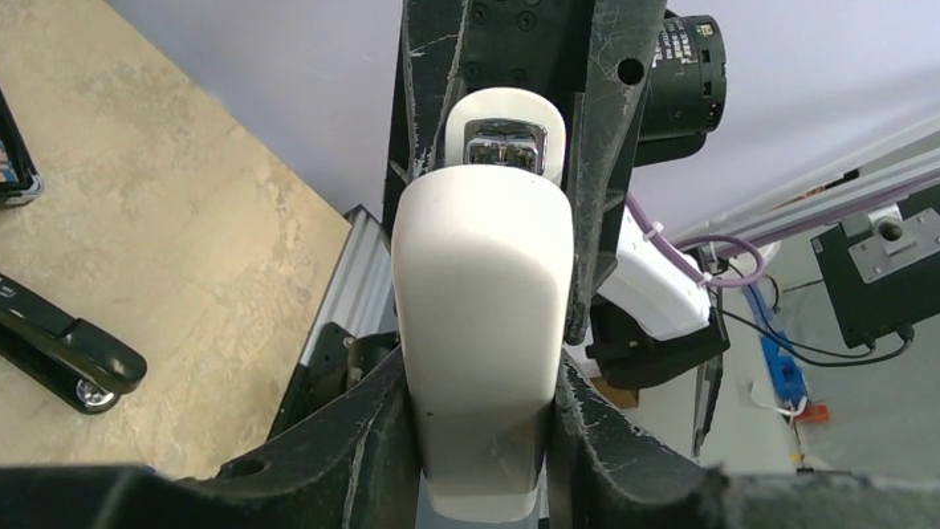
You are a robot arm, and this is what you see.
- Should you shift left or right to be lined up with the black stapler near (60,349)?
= left
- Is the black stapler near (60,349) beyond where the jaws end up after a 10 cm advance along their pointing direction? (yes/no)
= yes
